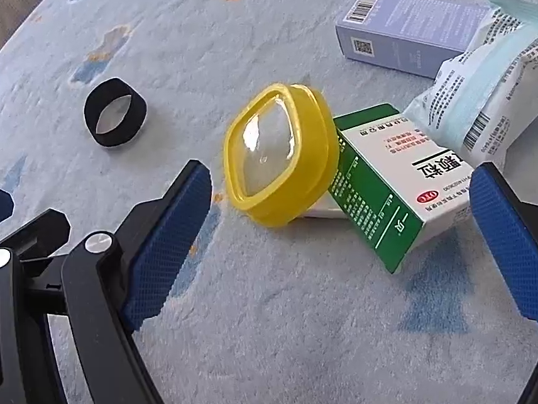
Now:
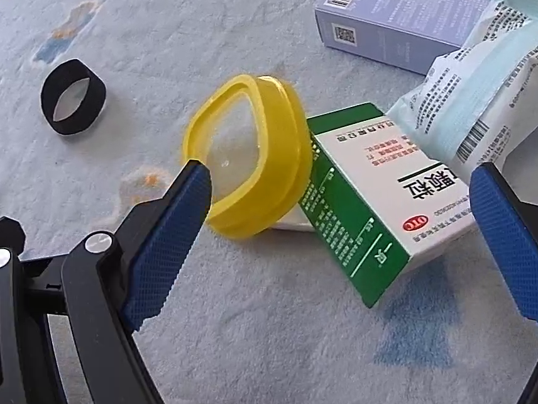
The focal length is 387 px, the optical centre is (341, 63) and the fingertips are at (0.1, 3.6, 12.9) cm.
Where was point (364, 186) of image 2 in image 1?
[384, 169]
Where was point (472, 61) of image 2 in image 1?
[473, 63]
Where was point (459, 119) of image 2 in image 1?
[464, 113]
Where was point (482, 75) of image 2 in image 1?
[482, 74]
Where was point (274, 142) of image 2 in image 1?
[305, 140]
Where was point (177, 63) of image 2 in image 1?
[211, 79]
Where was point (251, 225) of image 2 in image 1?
[285, 213]
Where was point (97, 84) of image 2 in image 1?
[137, 100]
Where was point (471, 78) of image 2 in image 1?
[473, 77]
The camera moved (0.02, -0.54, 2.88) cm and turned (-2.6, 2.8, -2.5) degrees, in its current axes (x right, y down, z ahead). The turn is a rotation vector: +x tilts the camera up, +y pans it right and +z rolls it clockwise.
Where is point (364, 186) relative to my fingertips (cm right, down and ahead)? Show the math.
Same point in image 1: (384, 169)
Lens distortion: small
Corrected for the turn = (384, 169) rotated by (2.6, -2.8, 2.5) degrees = (360, 151)
Shift in y = 151 − 186 = -35 px
Pixels from centre = 151 − 63 = 88 px
Depth = (focal length × move down − pixels from centre × move ahead) / shift = (387 × (-0.54) − 88 × 2.88) / (-35) = (-208.98 − 253.44) / (-35) = -462.42 / (-35) = 13.2 cm
Right of the camera = (x − centre x) × depth / focal length = (364 − 341) × 13.2 / 387 = 0.8 cm
Down from the camera = (y − centre y) × depth / focal length = (186 − 63) × 13.2 / 387 = 4.2 cm
Offset = (right, down, depth) − fingertips = (0.8, 4.2, 13.2) − (0.1, 3.6, 12.9) = (0.7, 0.6, 0.3) cm
Is that point where the fingertips would close? yes
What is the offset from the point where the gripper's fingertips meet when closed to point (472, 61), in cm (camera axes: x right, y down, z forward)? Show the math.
Same point in image 1: (473, 63)
Lens distortion: small
Corrected for the turn = (473, 63) rotated by (2.6, -2.8, 2.5) degrees = (453, 51)
Shift in x = 453 − 472 = -19 px
Pixels from centre = 453 − 341 = 112 px
Depth = (focal length × move right − pixels from centre × move ahead) / shift = (387 × 0.02 − 112 × 2.88) / (-19) = (7.74 − 322.56) / (-19) = -314.82 / (-19) = 16.6 cm
Right of the camera ≈ 5.9 cm
Down from the camera ≈ -0.1 cm
Offset = (right, down, depth) − fingertips = (5.9, -0.1, 16.6) − (0.1, 3.6, 12.9) = (5.8, -3.7, 3.7) cm
Is that point where the fingertips would close? no
